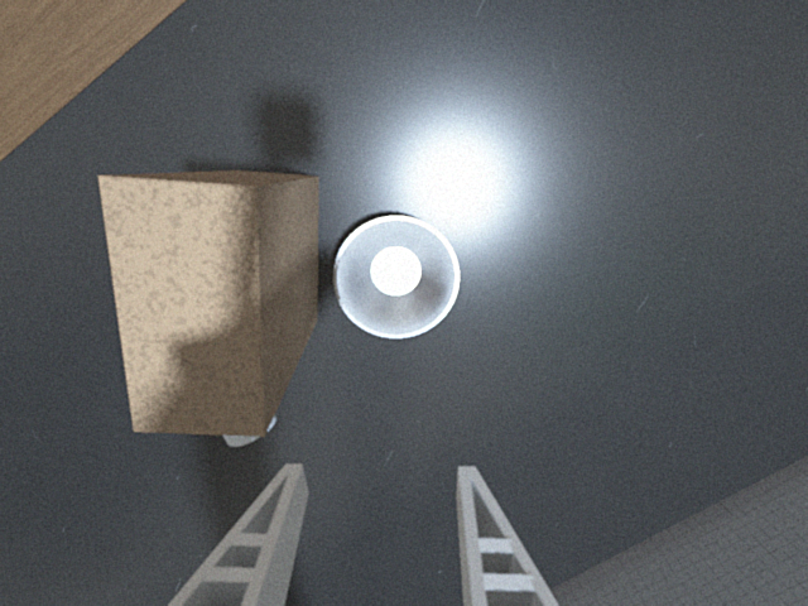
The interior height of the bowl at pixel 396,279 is 2.8 cm.
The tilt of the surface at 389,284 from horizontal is 0°.
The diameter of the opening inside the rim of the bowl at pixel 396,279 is 9.4 cm.
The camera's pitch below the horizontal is 72°.
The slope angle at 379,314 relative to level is 45°.
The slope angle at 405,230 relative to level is 47°.
